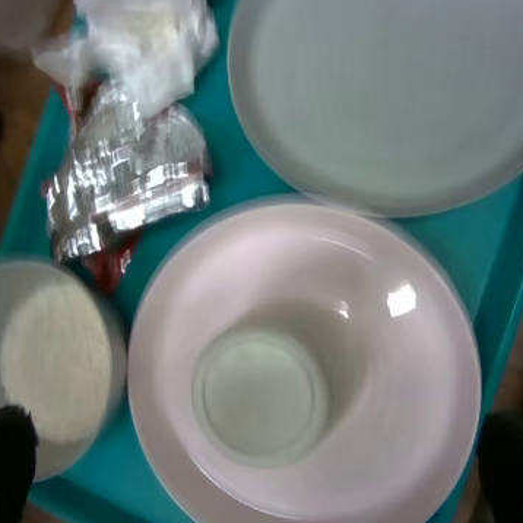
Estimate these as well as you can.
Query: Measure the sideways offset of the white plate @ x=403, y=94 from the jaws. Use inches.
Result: right by 3.2 in
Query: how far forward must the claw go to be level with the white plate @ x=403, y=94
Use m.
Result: approx. 0.207 m
